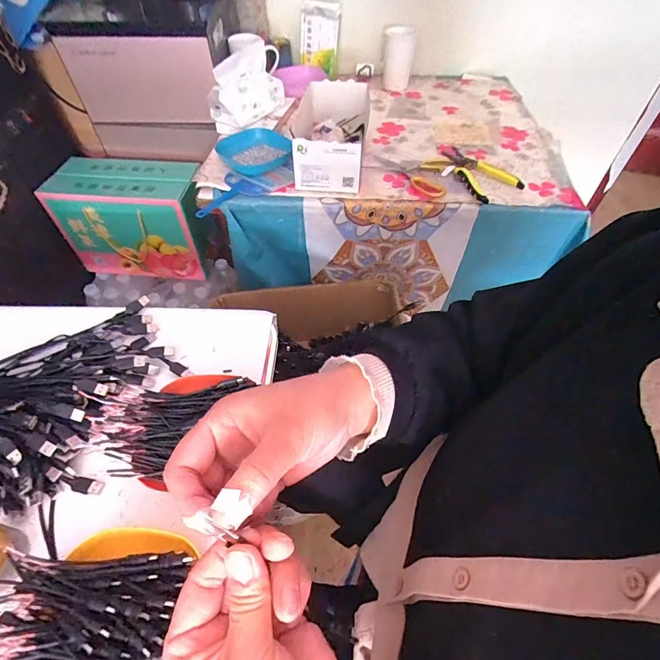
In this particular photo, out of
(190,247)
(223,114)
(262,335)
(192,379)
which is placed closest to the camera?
(192,379)

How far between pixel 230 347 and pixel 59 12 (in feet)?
2.967

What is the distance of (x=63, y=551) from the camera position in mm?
378

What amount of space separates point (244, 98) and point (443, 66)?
54.0cm

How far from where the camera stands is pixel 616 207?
1444 mm

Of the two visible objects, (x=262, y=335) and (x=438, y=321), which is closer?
(x=438, y=321)

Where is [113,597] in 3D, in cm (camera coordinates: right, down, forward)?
(-18.1, 22.4, 32.0)

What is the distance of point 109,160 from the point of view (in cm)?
89.6

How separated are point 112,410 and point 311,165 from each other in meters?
0.496

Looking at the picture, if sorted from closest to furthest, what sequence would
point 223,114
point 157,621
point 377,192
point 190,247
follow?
1. point 157,621
2. point 377,192
3. point 223,114
4. point 190,247

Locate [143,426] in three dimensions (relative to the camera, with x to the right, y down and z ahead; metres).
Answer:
(-0.198, 0.103, 0.407)

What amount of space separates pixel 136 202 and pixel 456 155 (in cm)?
66.2

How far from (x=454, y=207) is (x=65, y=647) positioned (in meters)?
0.748

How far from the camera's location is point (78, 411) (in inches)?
17.08

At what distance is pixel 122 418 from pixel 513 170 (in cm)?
79.1

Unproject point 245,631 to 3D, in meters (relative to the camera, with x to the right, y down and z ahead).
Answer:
(-0.040, 0.144, 0.182)

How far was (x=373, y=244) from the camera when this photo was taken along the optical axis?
77.0cm

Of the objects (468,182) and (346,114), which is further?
(346,114)

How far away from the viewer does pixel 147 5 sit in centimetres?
81.4

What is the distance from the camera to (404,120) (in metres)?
0.885

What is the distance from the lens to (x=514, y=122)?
34.76 inches

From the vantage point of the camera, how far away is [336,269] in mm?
821

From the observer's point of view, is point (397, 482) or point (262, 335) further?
point (262, 335)
